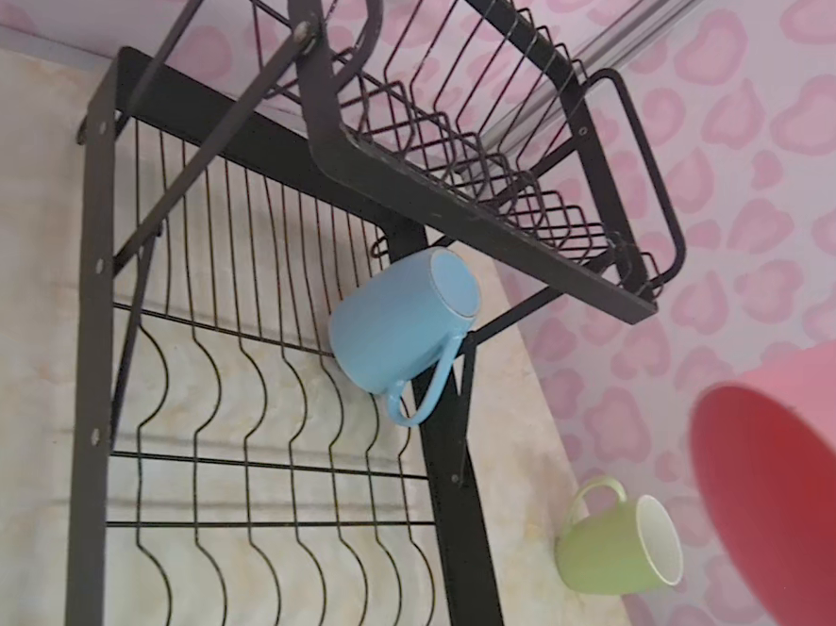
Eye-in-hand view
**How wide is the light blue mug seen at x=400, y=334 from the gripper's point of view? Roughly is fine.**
roughly 9 cm

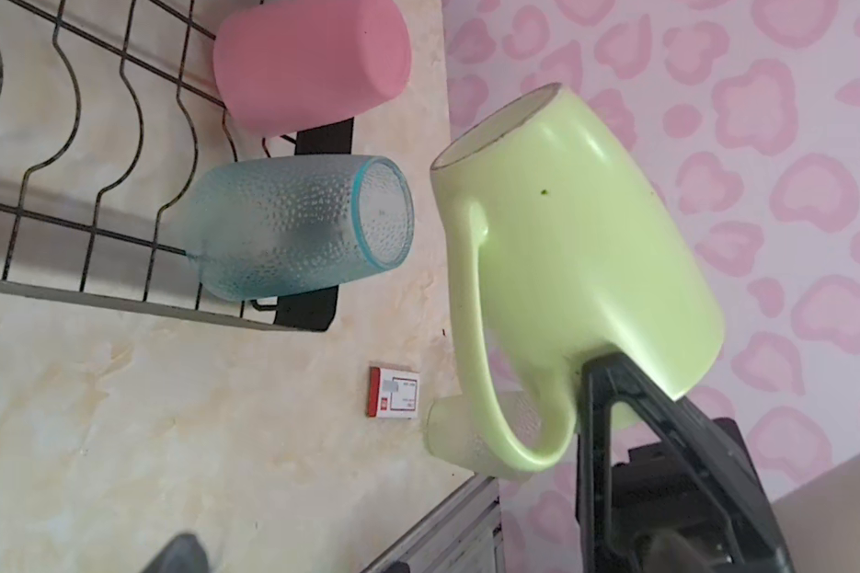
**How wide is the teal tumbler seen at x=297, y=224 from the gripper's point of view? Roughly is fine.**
roughly 7 cm

